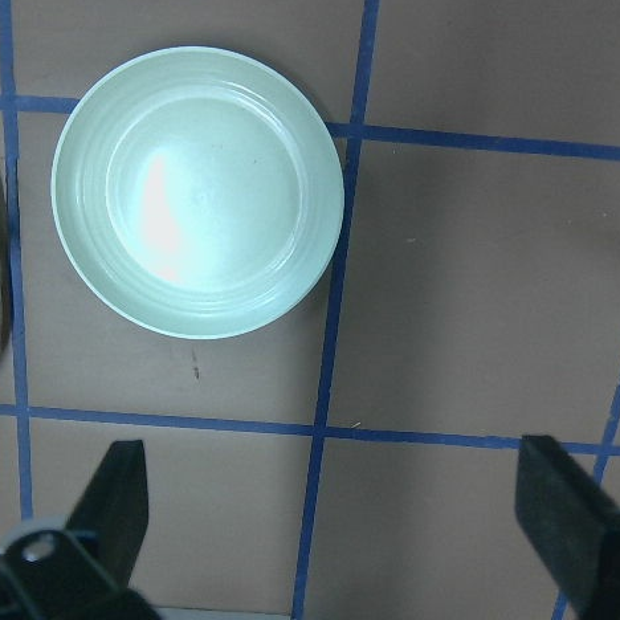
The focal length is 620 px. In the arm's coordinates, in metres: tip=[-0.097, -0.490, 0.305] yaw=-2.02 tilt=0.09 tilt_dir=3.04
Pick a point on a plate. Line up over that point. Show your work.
Plate: at (198, 182)
Where the gripper would land: (297, 234)
Offset right in the picture ≈ -0.070 m
Offset up in the picture ≈ 0.039 m
Picture right, in the arm's axes = (cos(yaw), sin(yaw)) = (cos(-2.02), sin(-2.02)) = (-0.434, -0.901)
Picture up, in the arm's axes = (-sin(yaw), cos(yaw)) = (0.901, -0.434)
Move = offset right × picture right + offset up × picture up = -0.070 × (-0.434, -0.901) + 0.039 × (0.901, -0.434) = (0.066, 0.046) m
Goal = tip + move = (-0.097, -0.490) + (0.066, 0.046) = (-0.031, -0.444) m
Distance to move = √(0.066² + 0.046²) = 0.080 m
Lined up before the move (within 0.02 m)? 0.080 ≥ 0.02, so no
